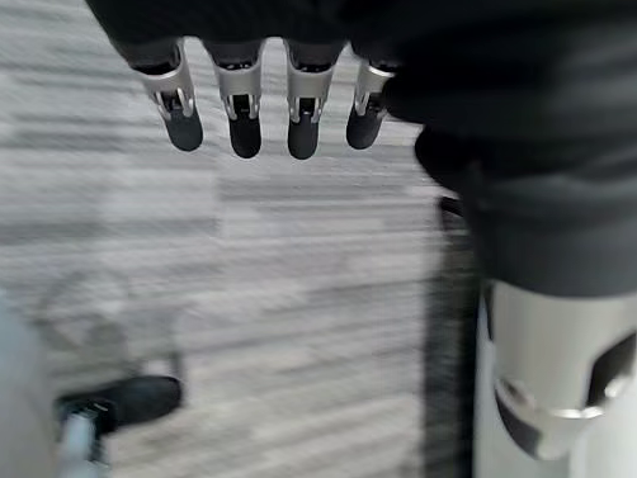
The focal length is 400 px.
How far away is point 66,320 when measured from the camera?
0.534 meters

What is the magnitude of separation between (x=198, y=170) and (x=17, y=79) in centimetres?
25.1

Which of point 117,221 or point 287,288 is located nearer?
point 117,221

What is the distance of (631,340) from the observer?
70mm

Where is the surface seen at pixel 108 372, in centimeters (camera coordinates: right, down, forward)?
(-30.2, 19.1, 55.7)

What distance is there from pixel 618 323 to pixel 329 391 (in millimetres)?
690

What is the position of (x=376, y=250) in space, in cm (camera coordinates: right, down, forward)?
(10.5, 2.1, 73.2)

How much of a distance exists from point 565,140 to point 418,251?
740 mm

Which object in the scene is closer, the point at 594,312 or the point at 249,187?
the point at 594,312

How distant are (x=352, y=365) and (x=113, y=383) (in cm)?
39.3

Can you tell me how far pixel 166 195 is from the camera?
1.891 ft

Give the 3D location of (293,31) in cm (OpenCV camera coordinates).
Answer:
(-0.5, -4.0, 7.5)

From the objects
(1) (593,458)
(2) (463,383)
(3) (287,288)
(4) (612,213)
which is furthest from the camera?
(2) (463,383)

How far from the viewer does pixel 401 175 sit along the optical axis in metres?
0.747

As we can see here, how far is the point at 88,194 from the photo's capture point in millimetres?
536

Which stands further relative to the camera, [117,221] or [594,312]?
[117,221]

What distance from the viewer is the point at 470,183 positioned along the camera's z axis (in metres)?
0.064

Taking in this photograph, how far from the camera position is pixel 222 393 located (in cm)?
62.5

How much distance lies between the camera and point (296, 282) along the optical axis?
668 mm

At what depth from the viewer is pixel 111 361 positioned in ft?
1.829

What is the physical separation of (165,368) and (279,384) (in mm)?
189

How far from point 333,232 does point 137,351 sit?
0.362m

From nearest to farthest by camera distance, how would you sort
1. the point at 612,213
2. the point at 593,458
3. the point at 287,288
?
the point at 612,213 < the point at 593,458 < the point at 287,288
